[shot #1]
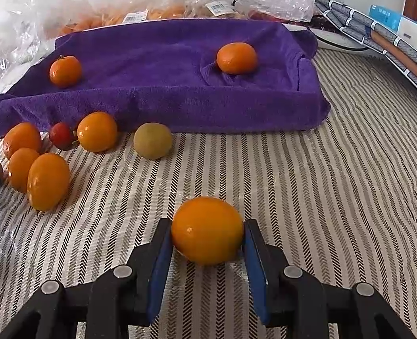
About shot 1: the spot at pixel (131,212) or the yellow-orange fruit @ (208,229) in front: The yellow-orange fruit @ (208,229).
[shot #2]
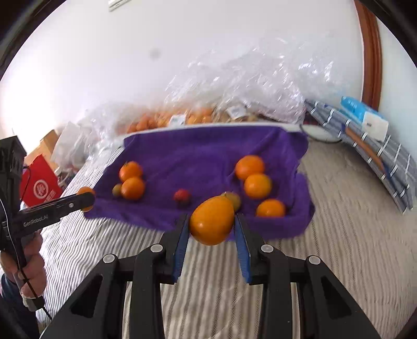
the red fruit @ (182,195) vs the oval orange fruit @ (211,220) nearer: The oval orange fruit.
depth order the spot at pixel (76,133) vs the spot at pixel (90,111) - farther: The spot at pixel (76,133).
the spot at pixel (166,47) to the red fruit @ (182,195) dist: 0.434 m.
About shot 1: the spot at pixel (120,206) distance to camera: 0.152 m.
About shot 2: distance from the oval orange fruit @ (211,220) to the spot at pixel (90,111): 0.423 m.
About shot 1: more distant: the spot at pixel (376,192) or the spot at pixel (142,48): The spot at pixel (142,48).
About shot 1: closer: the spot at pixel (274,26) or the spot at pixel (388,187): The spot at pixel (388,187).
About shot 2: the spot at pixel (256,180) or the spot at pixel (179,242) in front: The spot at pixel (179,242).
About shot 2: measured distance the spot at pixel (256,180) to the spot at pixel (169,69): 0.421 m.
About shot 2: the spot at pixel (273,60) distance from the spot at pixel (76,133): 0.683 m.
